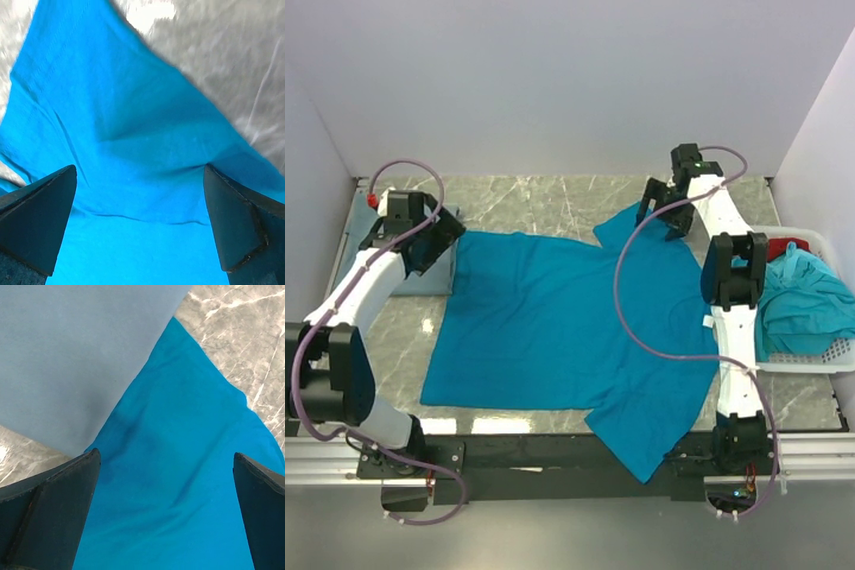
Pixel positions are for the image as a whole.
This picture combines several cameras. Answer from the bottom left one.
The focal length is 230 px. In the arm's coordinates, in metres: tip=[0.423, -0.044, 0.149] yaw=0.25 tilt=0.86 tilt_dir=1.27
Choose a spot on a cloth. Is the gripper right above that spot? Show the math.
Cloth: at (181, 481)
Going straight down, the gripper lands at: (110, 427)
Error right in the image ≈ 0.097 m
Error up in the image ≈ -0.085 m
Image right, in the arm's axes = (cos(yaw), sin(yaw)) = (cos(0.25), sin(0.25)) = (0.969, 0.247)
Image up, in the arm's axes = (-sin(yaw), cos(yaw)) = (-0.247, 0.969)
Move = error right × image right + error up × image up = 0.097 × (0.969, 0.247) + (-0.085) × (-0.247, 0.969) = (0.115, -0.058) m
New position = tip + move = (0.423, -0.044) + (0.115, -0.058) = (0.538, -0.102) m
Length of the move = √(0.115² + (-0.058)²) = 0.129 m
Lined up (within 0.02 m)? 0.129 ≥ 0.02, so no
